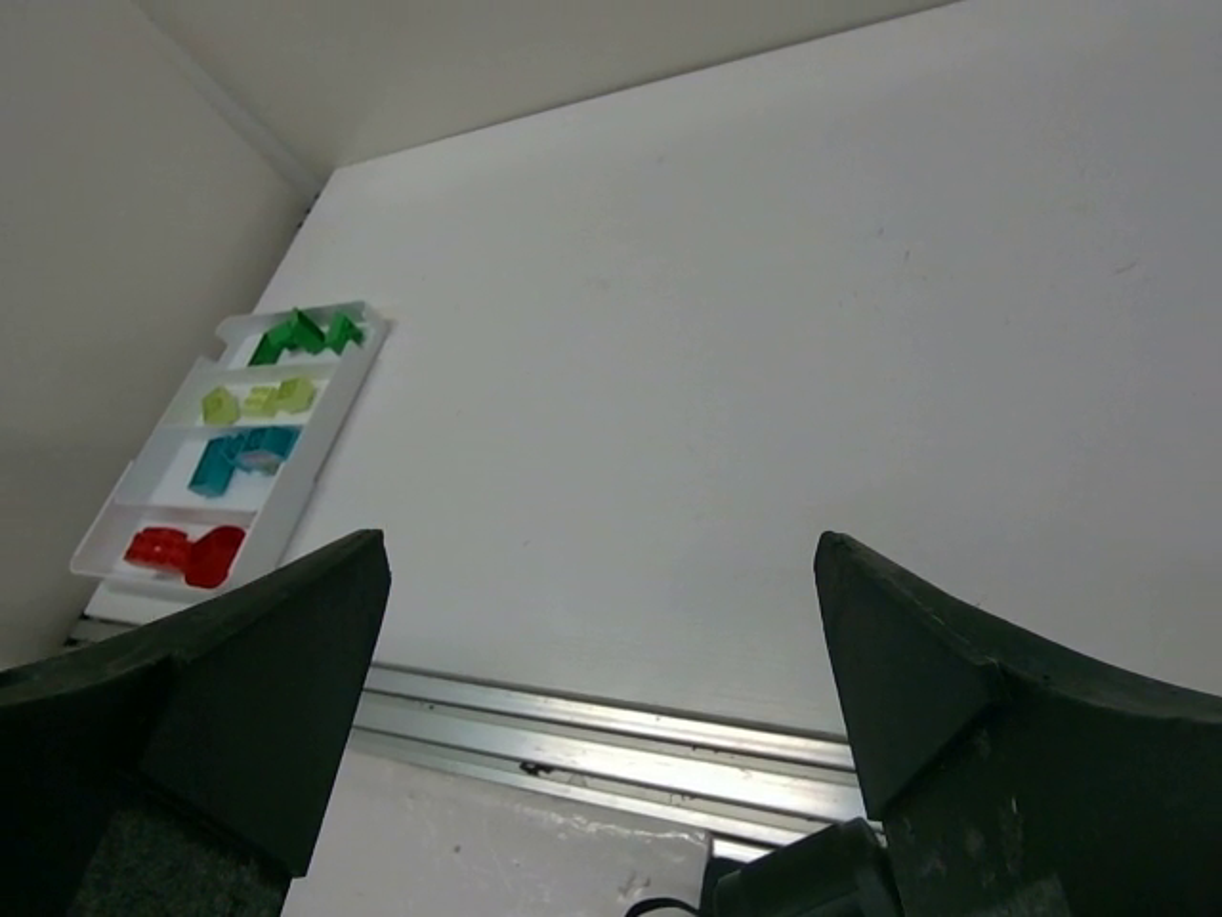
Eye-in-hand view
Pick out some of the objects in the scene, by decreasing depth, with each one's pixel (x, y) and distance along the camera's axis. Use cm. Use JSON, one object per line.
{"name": "green plastic block", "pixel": [268, 350], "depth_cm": 89.8}
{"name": "green plastic block", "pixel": [220, 407], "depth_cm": 86.2}
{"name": "white compartment tray", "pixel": [151, 490], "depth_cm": 85.4}
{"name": "green plastic block", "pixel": [306, 335], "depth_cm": 85.1}
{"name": "green plastic block", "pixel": [260, 400], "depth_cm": 83.5}
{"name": "green plastic block", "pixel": [340, 331], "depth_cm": 81.8}
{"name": "green plastic block", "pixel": [296, 394], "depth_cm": 81.2}
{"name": "blue plastic block", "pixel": [214, 472], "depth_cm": 79.4}
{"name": "red plastic block", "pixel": [163, 549], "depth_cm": 75.9}
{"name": "blue plastic block", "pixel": [264, 449], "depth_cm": 74.4}
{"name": "red plastic block", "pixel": [212, 554], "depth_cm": 70.0}

